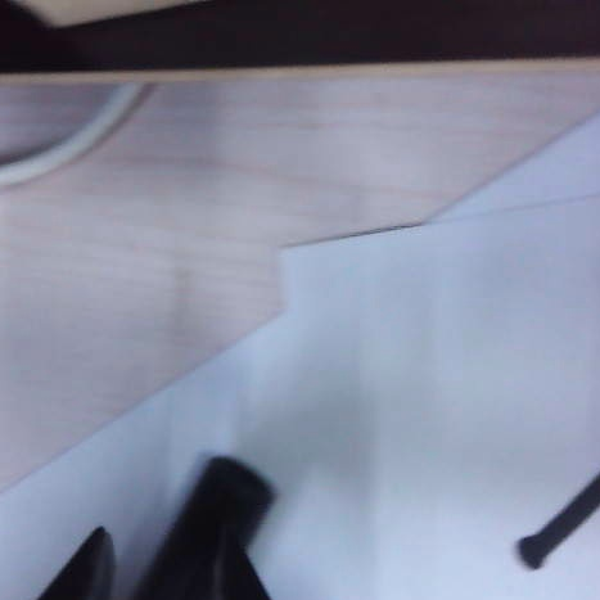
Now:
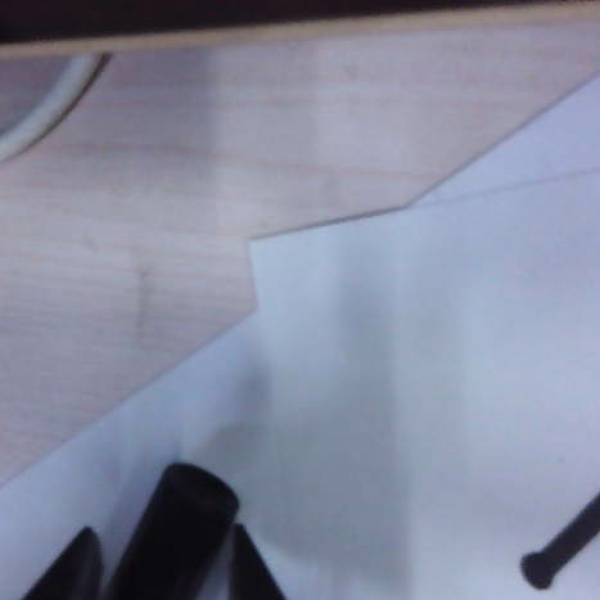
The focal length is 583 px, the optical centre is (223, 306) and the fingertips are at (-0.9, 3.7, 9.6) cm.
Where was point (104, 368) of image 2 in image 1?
[142, 360]
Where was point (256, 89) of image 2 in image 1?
[287, 117]
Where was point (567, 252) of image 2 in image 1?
[571, 267]
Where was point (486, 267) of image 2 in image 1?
[498, 278]
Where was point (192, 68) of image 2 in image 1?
[229, 97]
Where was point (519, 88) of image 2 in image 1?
[530, 119]
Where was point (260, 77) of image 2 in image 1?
[291, 107]
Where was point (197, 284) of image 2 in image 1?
[231, 286]
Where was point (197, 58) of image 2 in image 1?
[234, 88]
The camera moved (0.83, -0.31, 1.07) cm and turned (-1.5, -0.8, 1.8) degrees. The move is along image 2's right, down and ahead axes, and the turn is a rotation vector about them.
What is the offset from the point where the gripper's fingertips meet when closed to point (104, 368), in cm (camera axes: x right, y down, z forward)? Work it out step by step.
Same point in image 1: (142, 360)
Lens distortion: small
With the camera's turn undone = (142, 360) rotated by (1.5, 0.8, -1.8) degrees = (152, 347)
Shift in x = 152 - 104 = 48 px
Pixels from centre = 152 - 223 = -71 px
Depth = (focal length * move right - pixels from centre * move ahead) / shift = (583 * 0.83 - (-71) * 1.07) / 48 = (483.89 - (-75.97)) / 48 = 559.86 / 48 = 11.7 cm
Right of the camera = (x - centre x) * depth / focal length = (104 - 223) * 11.7 / 583 = -2.4 cm
Down from the camera = (y - centre y) * depth / focal length = (368 - 306) * 11.7 / 583 = 1.2 cm
Offset = (right, down, depth) - fingertips = (-2.4, 1.2, 11.7) - (-0.9, 3.7, 9.6) = (-1.5, -2.5, 2.1) cm
Between the fingers? no
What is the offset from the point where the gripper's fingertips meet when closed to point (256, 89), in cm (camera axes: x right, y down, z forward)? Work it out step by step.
Same point in image 1: (287, 117)
Lens distortion: small
With the camera's turn undone = (287, 117) rotated by (1.5, 0.8, -1.8) degrees = (290, 98)
Shift in x = 290 - 256 = 34 px
Pixels from centre = 290 - 223 = 67 px
Depth = (focal length * move right - pixels from centre * move ahead) / shift = (583 * 0.83 - 67 * 1.07) / 34 = (483.89 - 71.69) / 34 = 412.2 / 34 = 12.1 cm
Right of the camera = (x - centre x) * depth / focal length = (256 - 223) * 12.1 / 583 = 0.7 cm
Down from the camera = (y - centre y) * depth / focal length = (89 - 306) * 12.1 / 583 = -4.5 cm
Offset = (right, down, depth) - fingertips = (0.7, -4.5, 12.1) - (-0.9, 3.7, 9.6) = (1.6, -8.2, 2.5) cm
Between the fingers? no
